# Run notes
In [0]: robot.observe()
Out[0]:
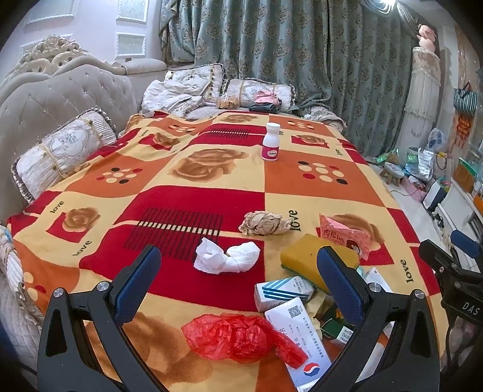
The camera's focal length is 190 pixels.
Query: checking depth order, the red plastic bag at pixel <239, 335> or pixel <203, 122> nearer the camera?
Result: The red plastic bag at pixel <239, 335>.
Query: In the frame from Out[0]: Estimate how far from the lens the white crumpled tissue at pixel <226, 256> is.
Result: 9.5 inches.
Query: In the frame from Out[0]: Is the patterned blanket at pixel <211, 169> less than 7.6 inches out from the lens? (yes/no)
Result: No.
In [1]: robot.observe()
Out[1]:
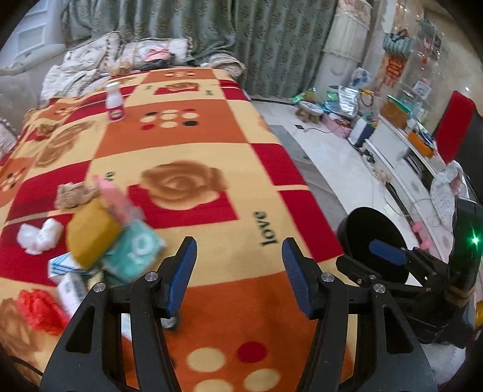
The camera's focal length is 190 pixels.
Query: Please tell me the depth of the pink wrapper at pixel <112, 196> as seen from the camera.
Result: 6.0 inches.
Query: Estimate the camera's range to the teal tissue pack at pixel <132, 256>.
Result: 6.8 inches.
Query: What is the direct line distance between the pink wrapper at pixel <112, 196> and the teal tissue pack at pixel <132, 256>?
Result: 2.7 inches.
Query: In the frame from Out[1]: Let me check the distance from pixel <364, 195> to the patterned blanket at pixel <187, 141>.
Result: 49.5 inches.
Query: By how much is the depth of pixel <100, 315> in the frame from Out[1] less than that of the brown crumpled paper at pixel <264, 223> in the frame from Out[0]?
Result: 9.5 inches.
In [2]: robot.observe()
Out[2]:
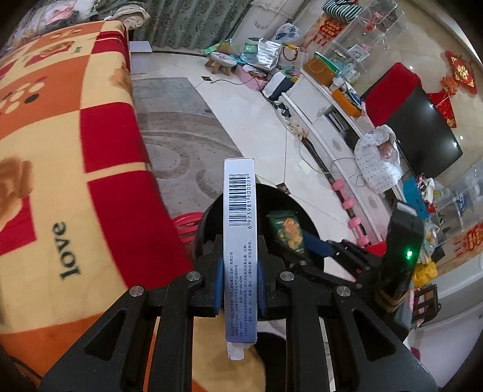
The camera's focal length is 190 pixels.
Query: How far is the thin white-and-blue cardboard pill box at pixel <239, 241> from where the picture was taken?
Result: 3.9 inches.
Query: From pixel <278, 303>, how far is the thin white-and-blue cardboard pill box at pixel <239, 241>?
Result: 1.6 inches.
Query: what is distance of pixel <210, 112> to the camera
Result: 42.5 inches.
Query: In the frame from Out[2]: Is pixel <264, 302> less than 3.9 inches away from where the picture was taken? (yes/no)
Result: Yes.
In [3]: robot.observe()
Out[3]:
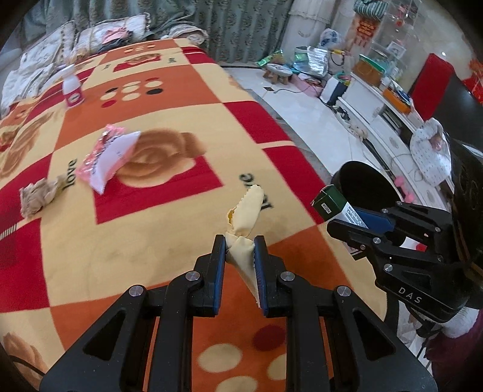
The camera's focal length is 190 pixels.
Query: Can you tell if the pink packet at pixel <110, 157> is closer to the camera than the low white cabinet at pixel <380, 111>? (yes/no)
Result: Yes.
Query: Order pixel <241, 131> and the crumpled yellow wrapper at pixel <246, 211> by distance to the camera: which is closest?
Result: The crumpled yellow wrapper at pixel <246, 211>.
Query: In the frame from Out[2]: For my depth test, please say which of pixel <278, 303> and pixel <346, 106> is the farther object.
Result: Pixel <346, 106>.
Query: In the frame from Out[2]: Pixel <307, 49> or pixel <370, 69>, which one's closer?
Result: Pixel <370, 69>.
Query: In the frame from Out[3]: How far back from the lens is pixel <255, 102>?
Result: 13.4 inches.
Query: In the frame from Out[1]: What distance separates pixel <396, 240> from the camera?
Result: 12.0 inches.
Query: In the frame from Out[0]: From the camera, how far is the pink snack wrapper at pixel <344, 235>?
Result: 8.6 inches.
